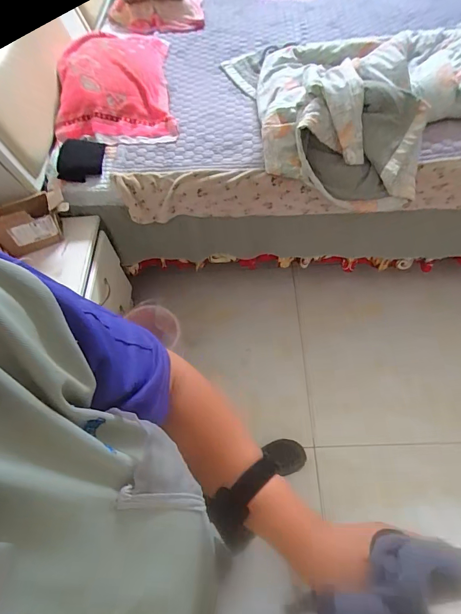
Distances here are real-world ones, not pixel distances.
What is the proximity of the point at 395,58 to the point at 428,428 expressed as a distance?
1185 millimetres

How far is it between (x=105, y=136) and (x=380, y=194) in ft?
2.969

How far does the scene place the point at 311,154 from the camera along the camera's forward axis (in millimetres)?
1032

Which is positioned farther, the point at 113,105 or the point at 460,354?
the point at 460,354

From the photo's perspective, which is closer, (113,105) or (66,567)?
(66,567)

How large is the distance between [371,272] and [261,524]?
4.297 ft

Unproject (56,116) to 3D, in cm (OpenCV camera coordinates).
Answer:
(-59.6, -65.1, 124.8)

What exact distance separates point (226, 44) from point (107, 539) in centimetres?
170.4

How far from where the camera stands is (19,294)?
21.1 centimetres

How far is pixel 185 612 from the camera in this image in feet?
0.772

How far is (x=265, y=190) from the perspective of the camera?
113.7cm

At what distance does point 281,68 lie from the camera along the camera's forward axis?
1239 mm

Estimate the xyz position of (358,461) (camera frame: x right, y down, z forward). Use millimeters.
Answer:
(447, 540, 1271)

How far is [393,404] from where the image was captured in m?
1.327

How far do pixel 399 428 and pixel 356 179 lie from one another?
86.0cm

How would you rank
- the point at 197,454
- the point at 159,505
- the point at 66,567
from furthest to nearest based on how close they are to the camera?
the point at 197,454 > the point at 159,505 > the point at 66,567

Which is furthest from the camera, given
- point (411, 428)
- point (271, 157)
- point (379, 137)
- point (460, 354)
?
point (460, 354)

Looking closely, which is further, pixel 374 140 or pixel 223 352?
pixel 223 352

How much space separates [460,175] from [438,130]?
16.8cm

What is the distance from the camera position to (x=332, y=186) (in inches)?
42.39

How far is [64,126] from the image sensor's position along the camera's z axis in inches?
48.37

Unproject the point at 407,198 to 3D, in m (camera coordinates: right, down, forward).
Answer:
(0.506, -0.309, 1.043)

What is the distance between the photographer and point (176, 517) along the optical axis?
0.243 metres
